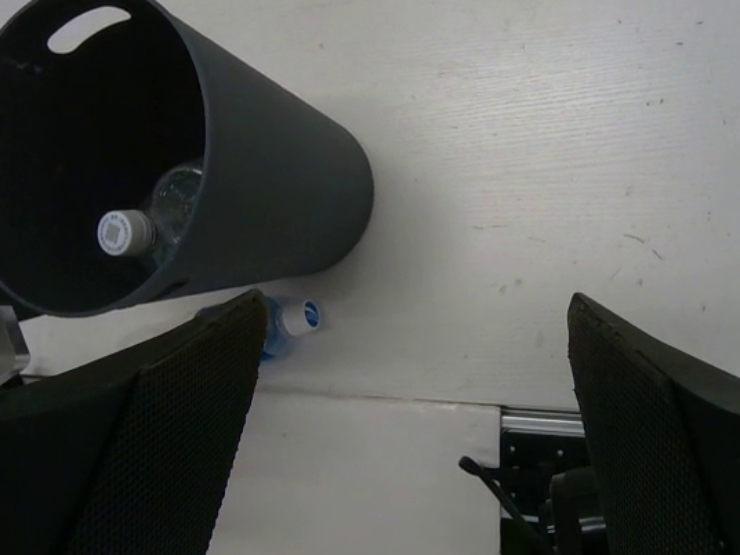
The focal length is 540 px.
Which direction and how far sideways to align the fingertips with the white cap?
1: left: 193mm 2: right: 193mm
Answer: 1
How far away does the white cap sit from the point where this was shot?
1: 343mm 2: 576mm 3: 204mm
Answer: 1
